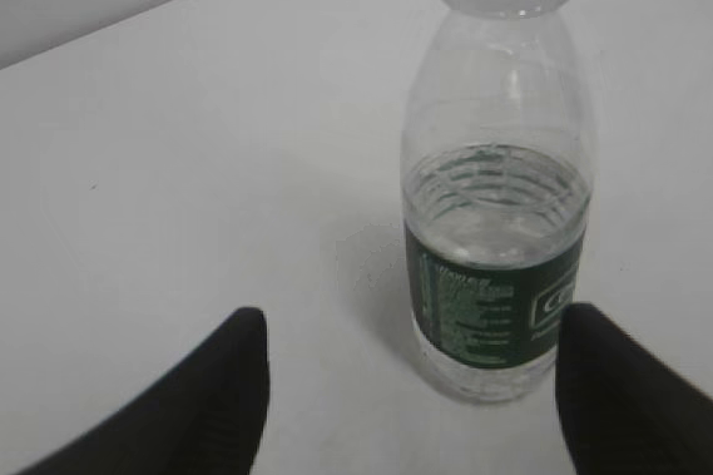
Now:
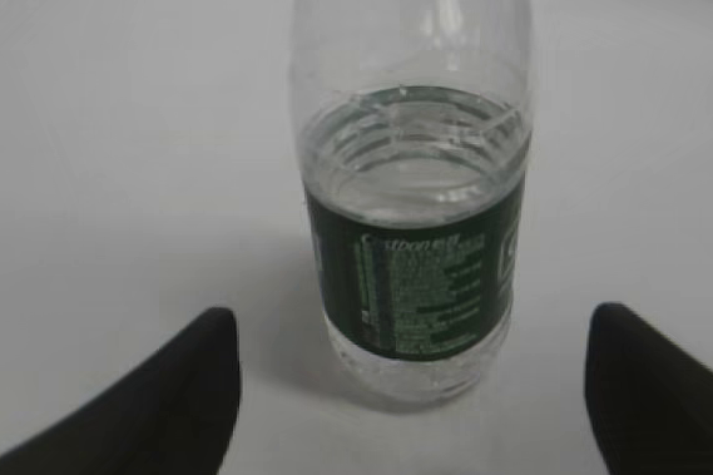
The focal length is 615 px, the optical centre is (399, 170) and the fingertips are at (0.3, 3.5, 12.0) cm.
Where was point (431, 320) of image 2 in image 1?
[466, 334]
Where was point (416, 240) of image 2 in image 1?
[456, 271]
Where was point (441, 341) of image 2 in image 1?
[474, 353]
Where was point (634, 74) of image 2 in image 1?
out of view
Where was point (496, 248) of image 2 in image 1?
[527, 302]
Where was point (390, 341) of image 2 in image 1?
[438, 337]
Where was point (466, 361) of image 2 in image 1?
[497, 378]
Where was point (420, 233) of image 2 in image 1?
[459, 268]
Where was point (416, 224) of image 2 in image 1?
[459, 262]
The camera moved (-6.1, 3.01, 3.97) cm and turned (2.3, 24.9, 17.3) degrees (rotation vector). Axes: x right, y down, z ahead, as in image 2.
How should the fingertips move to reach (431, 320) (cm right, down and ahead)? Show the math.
Match in image 1: (466, 334)
Lens distortion: small
With the camera's turn undone = (466, 334) rotated by (-2.3, -24.9, -17.3) degrees = (248, 379)
Parallax in x = 248 − 431 = -183 px
Pixels from centre = 248 − 399 = -151 px
Depth = (focal length × move right − pixels from centre × move ahead) ÷ parallax = (615 × (-6.1) − (-151) × 3.97) ÷ (-183) = (-3751.5 − (-599.47)) ÷ (-183) = -3152.03 ÷ (-183) = 17.2 cm
Right of the camera = (x − centre x) × depth ÷ focal length = (431 − 399) × 17.2 ÷ 615 = 0.9 cm
Down from the camera = (y − centre y) × depth ÷ focal length = (320 − 170) × 17.2 ÷ 615 = 4.2 cm
Offset = (right, down, depth) − fingertips = (0.9, 4.2, 17.2) − (0.3, 3.5, 12.0) = (0.6, 0.7, 5.2) cm
Between the fingers? no
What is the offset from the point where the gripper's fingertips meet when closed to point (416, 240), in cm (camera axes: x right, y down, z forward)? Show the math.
Match in image 1: (456, 271)
Lens distortion: small
With the camera's turn undone = (456, 271) rotated by (-2.3, -24.9, -17.3) degrees = (218, 321)
Parallax in x = 218 − 416 = -198 px
Pixels from centre = 218 − 399 = -181 px
Depth = (focal length × move right − pixels from centre × move ahead) ÷ parallax = (615 × (-6.1) − (-181) × 3.97) ÷ (-198) = (-3751.5 − (-718.57)) ÷ (-198) = -3032.93 ÷ (-198) = 15.3 cm
Right of the camera = (x − centre x) × depth ÷ focal length = (416 − 399) × 15.3 ÷ 615 = 0.4 cm
Down from the camera = (y − centre y) × depth ÷ focal length = (240 − 170) × 15.3 ÷ 615 = 1.7 cm
Offset = (right, down, depth) − fingertips = (0.4, 1.7, 15.3) − (0.3, 3.5, 12.0) = (0.1, -1.8, 3.3) cm
Between the fingers? no
